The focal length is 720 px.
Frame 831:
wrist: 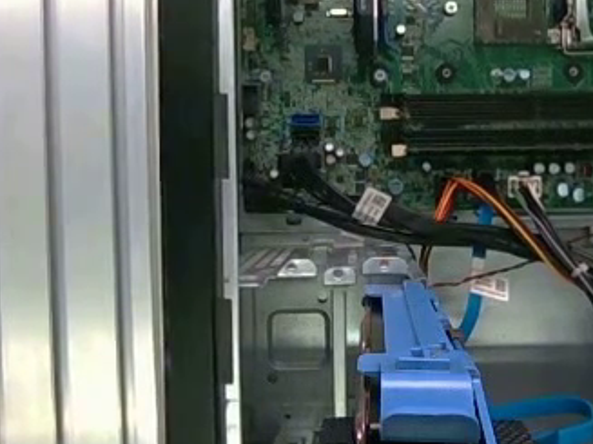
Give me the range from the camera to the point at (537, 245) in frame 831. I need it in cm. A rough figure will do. 36 centimetres
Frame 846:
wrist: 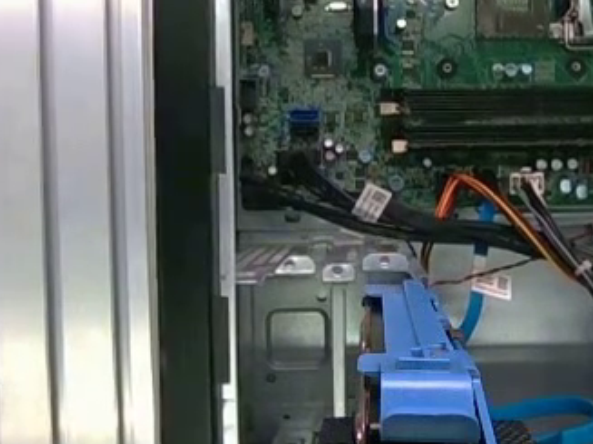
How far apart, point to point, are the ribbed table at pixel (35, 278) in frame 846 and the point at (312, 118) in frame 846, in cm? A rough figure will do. 19 centimetres
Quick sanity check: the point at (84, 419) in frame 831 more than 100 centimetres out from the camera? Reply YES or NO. NO
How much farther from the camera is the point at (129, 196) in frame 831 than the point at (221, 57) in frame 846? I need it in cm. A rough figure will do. 19 centimetres
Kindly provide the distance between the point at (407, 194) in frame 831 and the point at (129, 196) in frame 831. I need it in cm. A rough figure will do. 17 centimetres
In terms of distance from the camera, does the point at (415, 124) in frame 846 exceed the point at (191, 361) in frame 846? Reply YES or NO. YES
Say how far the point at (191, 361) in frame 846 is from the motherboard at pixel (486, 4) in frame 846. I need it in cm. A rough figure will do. 27 centimetres
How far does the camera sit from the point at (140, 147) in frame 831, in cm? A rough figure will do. 45 centimetres
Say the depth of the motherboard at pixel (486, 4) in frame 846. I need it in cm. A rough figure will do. 40 centimetres
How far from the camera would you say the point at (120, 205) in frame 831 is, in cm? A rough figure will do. 45 centimetres
